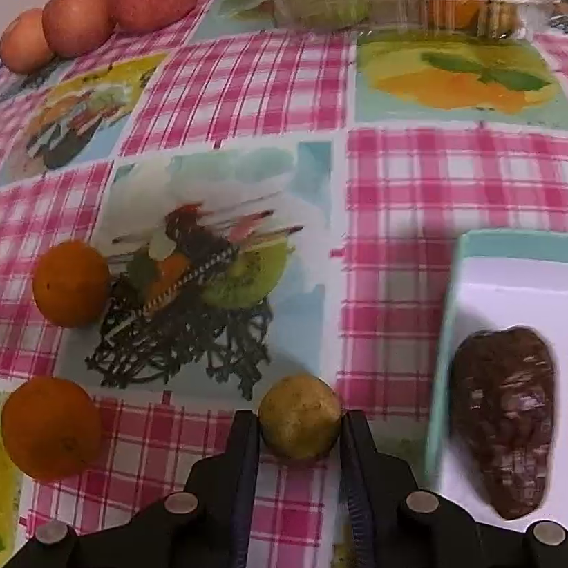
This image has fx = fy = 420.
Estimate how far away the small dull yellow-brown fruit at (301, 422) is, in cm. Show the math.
True span ≈ 2.6 cm
Edge pixels: (291, 375), (311, 463)
Span in pixels = √((311 - 291)² + (463 - 375)²) = 90 px
Distance = focal length · true span / span in pixels = 420 · 2.6 / 90 = 12.1 cm
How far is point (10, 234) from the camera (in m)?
0.21
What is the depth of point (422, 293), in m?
0.15
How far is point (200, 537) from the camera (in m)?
0.07
